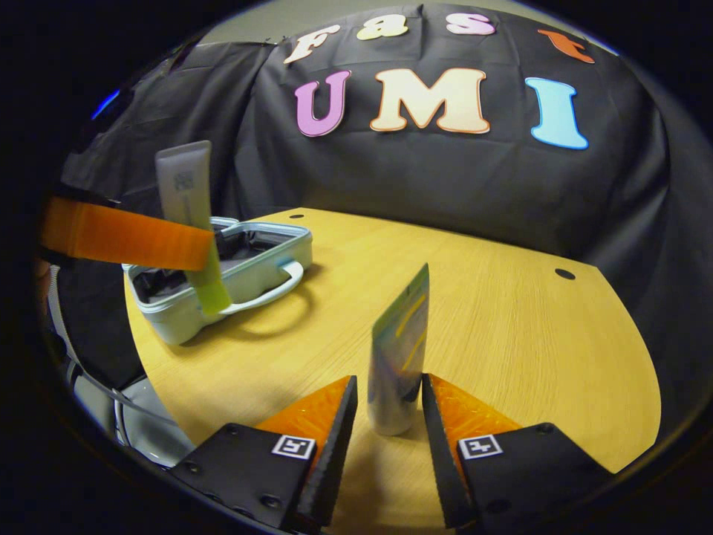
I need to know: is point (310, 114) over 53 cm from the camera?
yes

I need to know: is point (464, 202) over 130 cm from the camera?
no

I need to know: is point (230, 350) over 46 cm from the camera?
no

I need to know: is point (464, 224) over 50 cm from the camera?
yes

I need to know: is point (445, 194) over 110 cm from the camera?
no

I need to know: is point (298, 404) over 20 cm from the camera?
no

